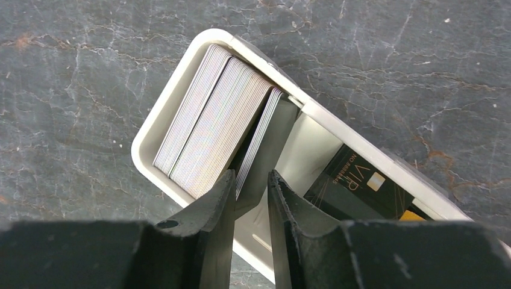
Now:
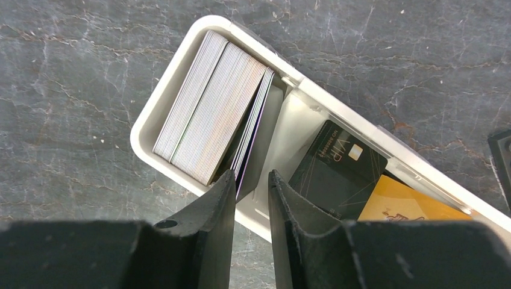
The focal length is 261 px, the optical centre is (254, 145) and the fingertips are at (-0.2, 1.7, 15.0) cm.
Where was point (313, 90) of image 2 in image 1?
[318, 114]
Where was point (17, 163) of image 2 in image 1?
[51, 160]
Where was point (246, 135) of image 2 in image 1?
[249, 153]
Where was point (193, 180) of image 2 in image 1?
[190, 198]
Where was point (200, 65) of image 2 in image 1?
[202, 79]
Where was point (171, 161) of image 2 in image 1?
[169, 176]
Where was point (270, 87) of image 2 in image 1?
[277, 104]
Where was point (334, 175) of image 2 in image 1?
[349, 203]
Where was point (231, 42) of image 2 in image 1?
[235, 57]
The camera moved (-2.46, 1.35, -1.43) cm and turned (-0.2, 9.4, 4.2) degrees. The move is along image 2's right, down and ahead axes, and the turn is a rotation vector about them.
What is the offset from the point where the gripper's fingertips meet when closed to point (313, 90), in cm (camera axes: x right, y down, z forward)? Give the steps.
Same point in image 1: (318, 114)
Lens distortion: small
With the camera's turn undone = (318, 114) rotated by (0.2, -9.4, -4.2) degrees = (272, 111)
Parallax in x = 272 - 313 = -41 px
Pixels from centre = 272 - 254 = 18 px
Depth = (focal length · move right - pixels from centre · move ahead) / parallax = (261 · (-2.46) - 18 · (-1.43)) / (-41) = (-642.06 - (-25.74)) / (-41) = -616.32 / (-41) = 15.0 cm
Right of the camera = (x - centre x) · depth / focal length = (313 - 254) · 15.0 / 261 = 3.4 cm
Down from the camera = (y - centre y) · depth / focal length = (90 - 145) · 15.0 / 261 = -3.2 cm
Offset = (right, down, depth) - fingertips = (3.4, -3.2, 15.0) - (-0.2, 1.7, 15.0) = (3.6, -4.9, 0.0) cm
Between the fingers? no
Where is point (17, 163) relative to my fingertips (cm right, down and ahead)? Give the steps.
Same point in image 1: (51, 160)
Lens distortion: small
With the camera's turn undone = (51, 160) rotated by (0.2, -9.4, -4.2) degrees = (-26, 180)
Parallax in x = -26 - 17 = -43 px
Pixels from centre = -26 - 254 = -280 px
Depth = (focal length · move right - pixels from centre · move ahead) / parallax = (261 · (-2.46) - (-280) · (-1.43)) / (-43) = (-642.06 - 400.4) / (-43) = -1042.46 / (-43) = 24.2 cm
Right of the camera ≈ -22.2 cm
Down from the camera ≈ 1.7 cm
Offset = (right, down, depth) - fingertips = (-22.2, 1.7, 24.2) - (-0.2, 1.7, 15.0) = (-22.0, 0.0, 9.2) cm
Between the fingers? no
